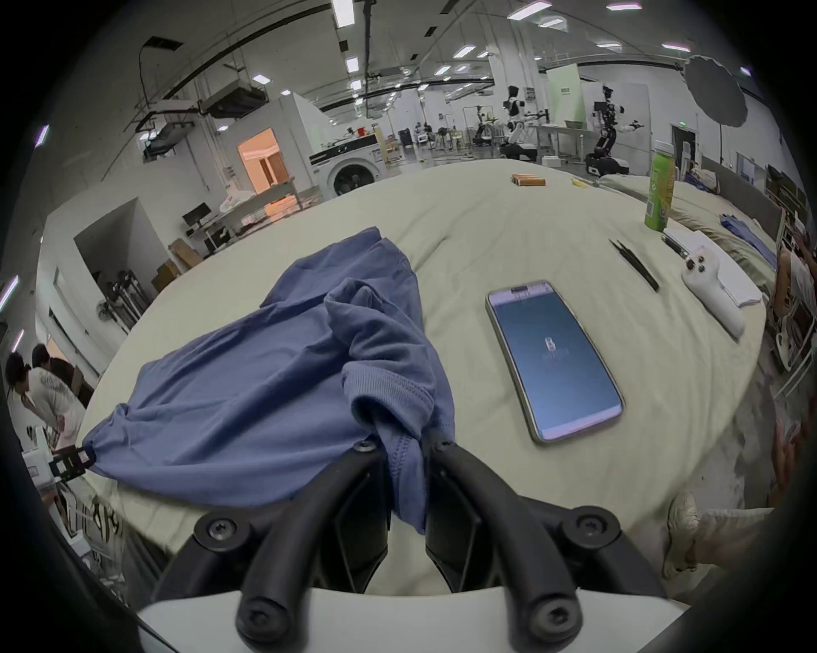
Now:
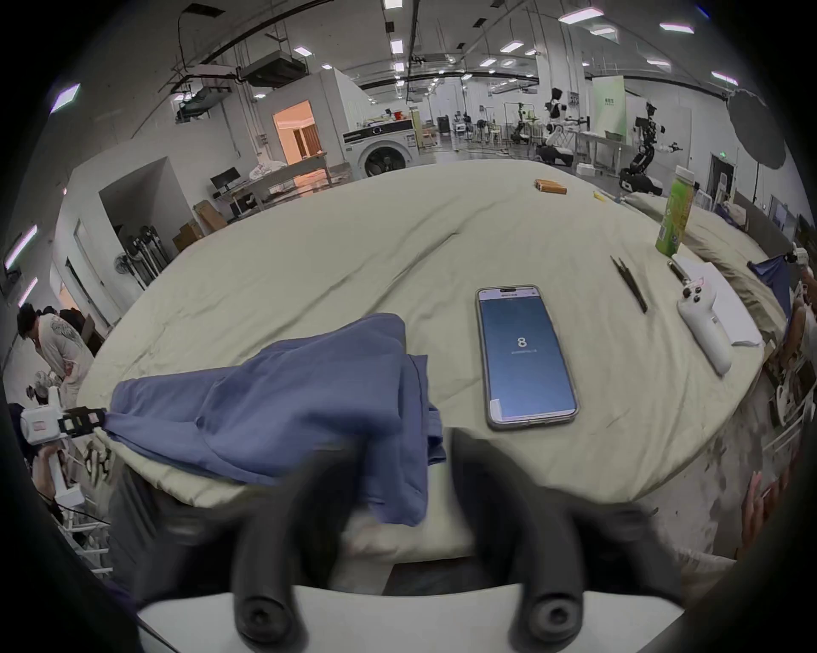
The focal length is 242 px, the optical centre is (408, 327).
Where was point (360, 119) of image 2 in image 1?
[324, 141]
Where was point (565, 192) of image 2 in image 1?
[544, 184]
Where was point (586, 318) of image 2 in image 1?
[604, 306]
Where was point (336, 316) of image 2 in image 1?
hidden
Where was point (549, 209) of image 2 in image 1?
[534, 202]
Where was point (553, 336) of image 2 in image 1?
[580, 331]
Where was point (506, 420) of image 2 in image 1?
[553, 432]
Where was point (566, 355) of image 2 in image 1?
[596, 349]
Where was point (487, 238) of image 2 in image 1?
[480, 238]
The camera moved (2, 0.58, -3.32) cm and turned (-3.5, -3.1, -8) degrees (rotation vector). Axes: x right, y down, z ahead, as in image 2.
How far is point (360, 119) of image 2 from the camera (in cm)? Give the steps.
In image 1: (324, 141)
Lens distortion: too large to triangulate
Depth by eye: about 528.3 cm
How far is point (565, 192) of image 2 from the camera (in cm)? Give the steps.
In image 1: (544, 184)
Lens distortion: too large to triangulate
Depth by eye: about 49.5 cm
